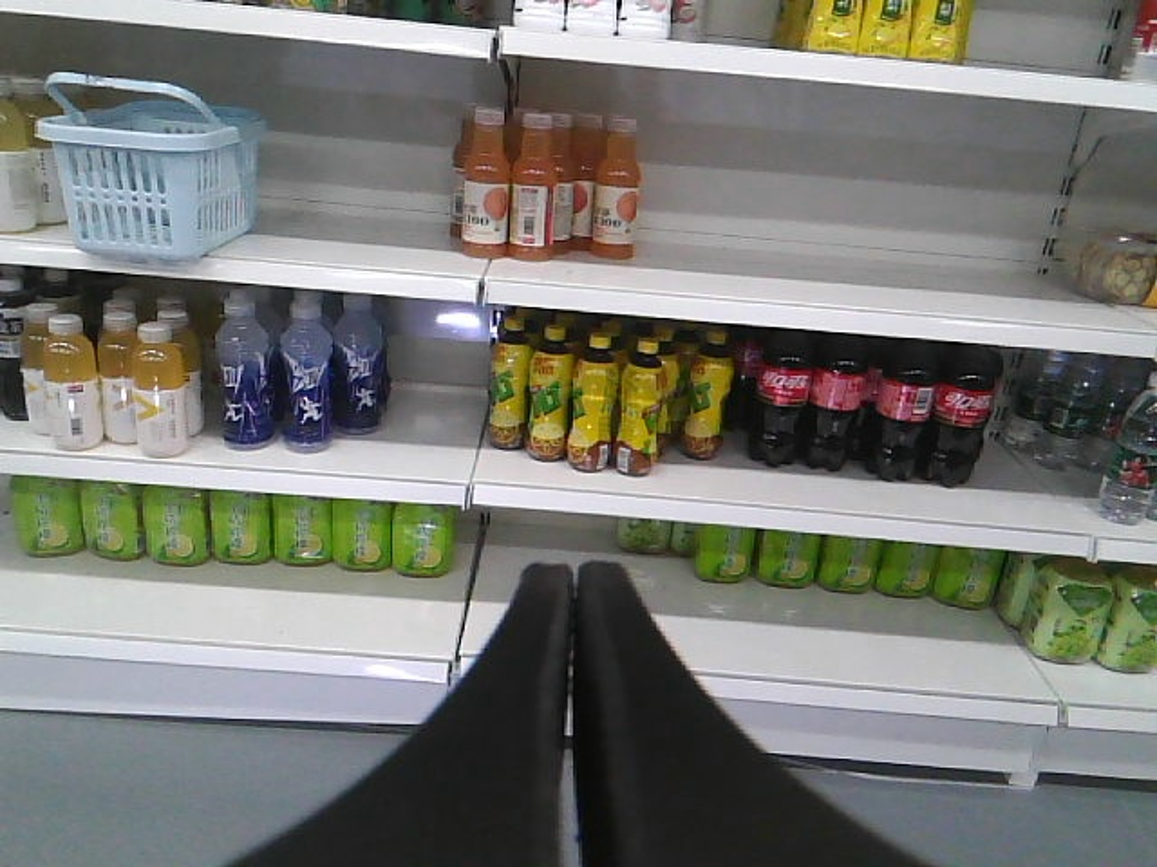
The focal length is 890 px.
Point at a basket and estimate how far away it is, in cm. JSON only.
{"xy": [158, 176], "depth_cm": 104.5}
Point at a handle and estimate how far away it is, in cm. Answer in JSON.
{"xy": [58, 80], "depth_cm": 101.2}
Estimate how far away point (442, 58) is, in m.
1.379
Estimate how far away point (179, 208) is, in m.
1.066
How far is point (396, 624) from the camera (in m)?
1.376
